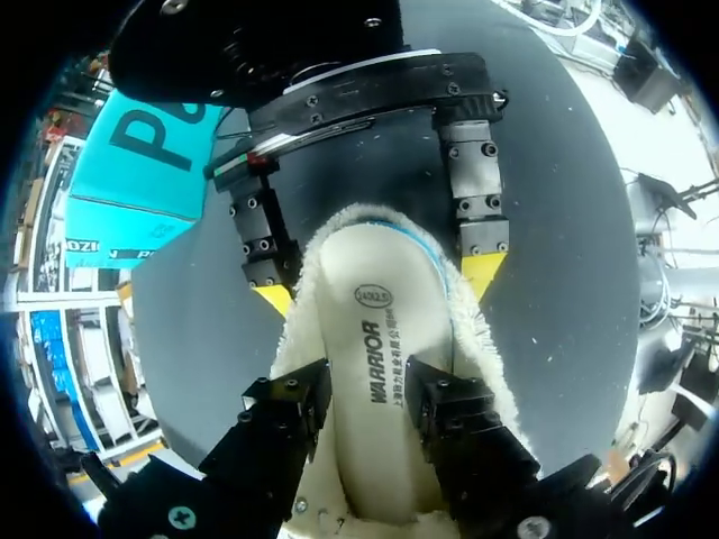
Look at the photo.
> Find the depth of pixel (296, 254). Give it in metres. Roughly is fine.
About 0.12 m
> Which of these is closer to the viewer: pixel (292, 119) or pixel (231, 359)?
Pixel (292, 119)
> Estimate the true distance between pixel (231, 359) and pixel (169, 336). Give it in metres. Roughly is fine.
About 0.12 m
